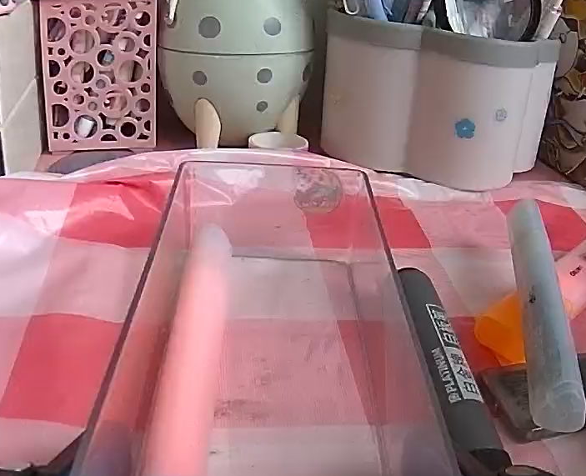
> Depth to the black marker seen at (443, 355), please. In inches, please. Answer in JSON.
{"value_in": 7.3}
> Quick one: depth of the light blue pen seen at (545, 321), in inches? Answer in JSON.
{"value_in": 7.4}
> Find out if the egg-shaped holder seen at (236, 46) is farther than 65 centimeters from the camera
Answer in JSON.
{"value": false}
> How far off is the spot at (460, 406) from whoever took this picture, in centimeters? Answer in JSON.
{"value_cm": 16.6}
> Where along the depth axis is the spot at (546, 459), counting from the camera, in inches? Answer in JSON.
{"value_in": 6.6}
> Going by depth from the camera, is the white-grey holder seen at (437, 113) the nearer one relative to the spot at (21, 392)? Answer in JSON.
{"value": false}
